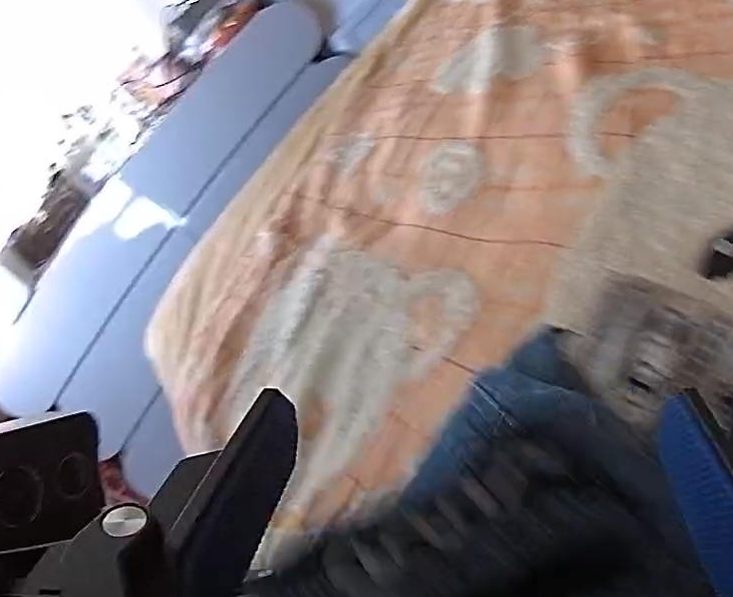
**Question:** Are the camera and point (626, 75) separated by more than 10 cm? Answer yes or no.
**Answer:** Yes

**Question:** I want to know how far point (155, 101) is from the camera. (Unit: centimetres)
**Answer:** 154.5 cm

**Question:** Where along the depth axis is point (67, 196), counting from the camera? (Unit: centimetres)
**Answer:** 150.3 cm

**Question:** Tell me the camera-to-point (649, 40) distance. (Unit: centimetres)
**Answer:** 36.1 cm

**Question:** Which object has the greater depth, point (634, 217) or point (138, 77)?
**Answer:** Point (138, 77)

